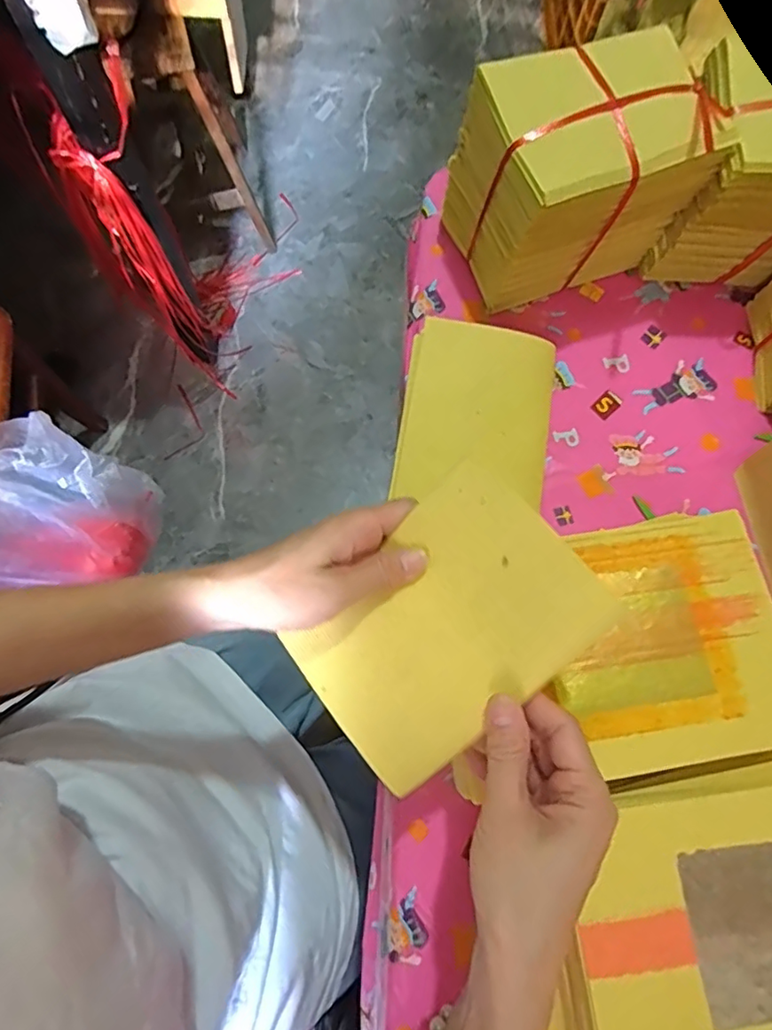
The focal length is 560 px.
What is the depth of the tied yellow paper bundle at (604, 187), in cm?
47.0
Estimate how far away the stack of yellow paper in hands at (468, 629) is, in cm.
31.1
